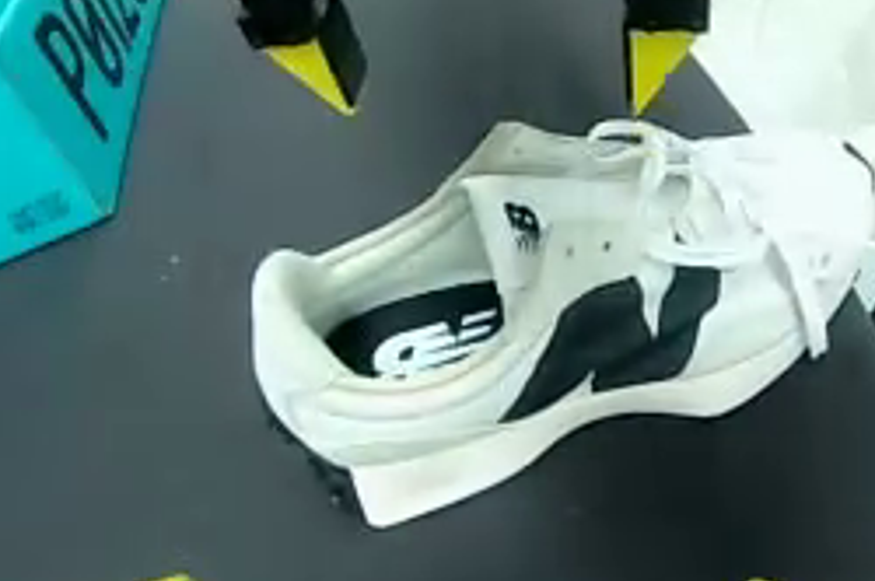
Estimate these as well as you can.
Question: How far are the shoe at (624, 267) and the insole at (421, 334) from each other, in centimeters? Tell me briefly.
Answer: Going straight from the shoe at (624, 267) to the insole at (421, 334) covers 9.2 cm.

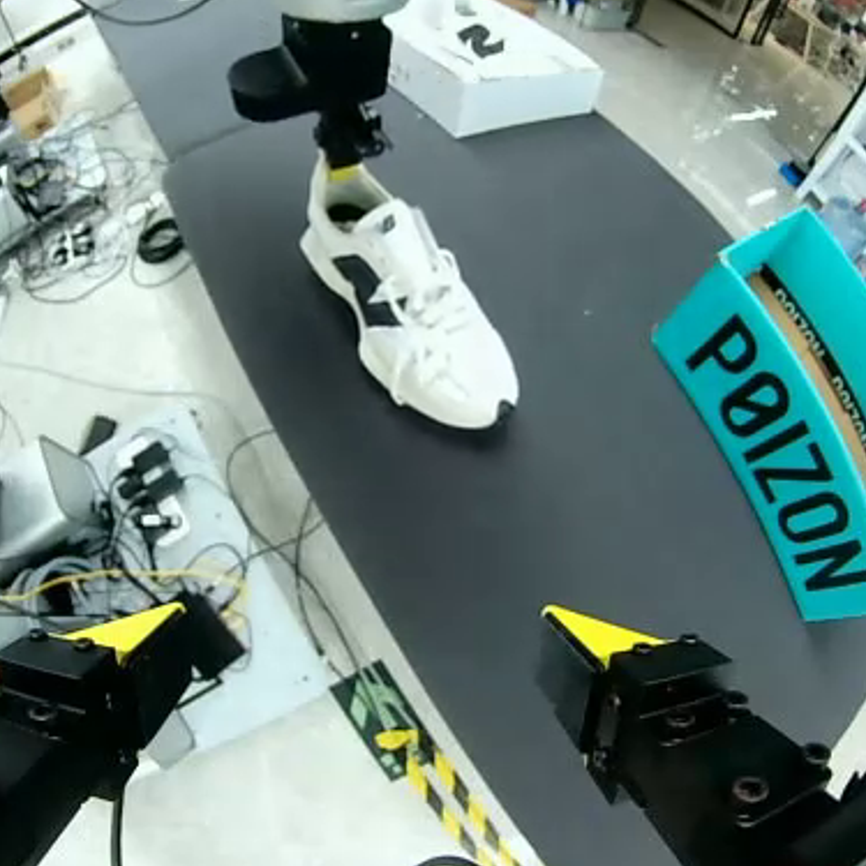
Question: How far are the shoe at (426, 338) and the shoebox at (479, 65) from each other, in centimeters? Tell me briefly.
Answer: Going straight from the shoe at (426, 338) to the shoebox at (479, 65) covers 62.3 cm.

